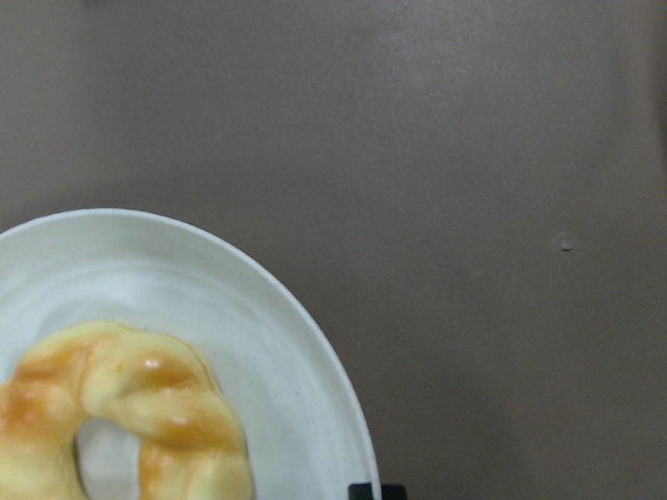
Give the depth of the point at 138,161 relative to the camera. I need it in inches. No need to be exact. roughly 8 inches
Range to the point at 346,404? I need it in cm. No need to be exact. roughly 16 centimetres
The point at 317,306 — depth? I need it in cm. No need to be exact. roughly 18 centimetres
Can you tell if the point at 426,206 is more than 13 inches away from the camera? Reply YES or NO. NO
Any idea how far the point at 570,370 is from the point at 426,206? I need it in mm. roughly 77 millimetres
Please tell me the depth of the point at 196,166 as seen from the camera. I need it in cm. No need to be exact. roughly 19 centimetres
